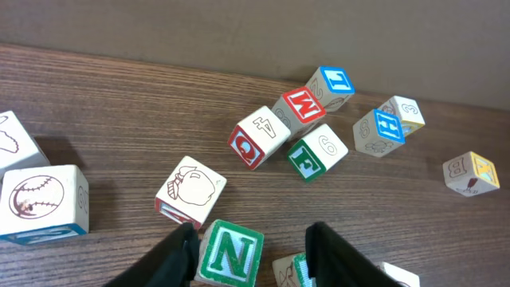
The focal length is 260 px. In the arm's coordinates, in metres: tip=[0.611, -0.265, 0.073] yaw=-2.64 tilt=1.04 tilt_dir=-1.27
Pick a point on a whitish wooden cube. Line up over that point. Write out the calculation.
Whitish wooden cube: pixel (45, 208)
Where the gripper would land: (234, 248)
Gap right in the picture ≈ -0.086 m
Gap up in the picture ≈ 0.015 m
Picture right, in the arm's axes = (cos(yaw), sin(yaw)) = (cos(-2.64), sin(-2.64)) = (-0.877, -0.481)
Picture up, in the arm's axes = (-sin(yaw), cos(yaw)) = (0.481, -0.877)
Move = gap right × picture right + gap up × picture up = -0.086 × (-0.877, -0.481) + 0.015 × (0.481, -0.877) = (0.083, 0.028) m
Target = tip + move = (0.611, -0.265) + (0.083, 0.028) = (0.694, -0.237) m
Length of the move = √(0.083² + 0.028²) = 0.088 m
Lined up before moving (within 0.02 m)? 0.088 ≥ 0.02, so no
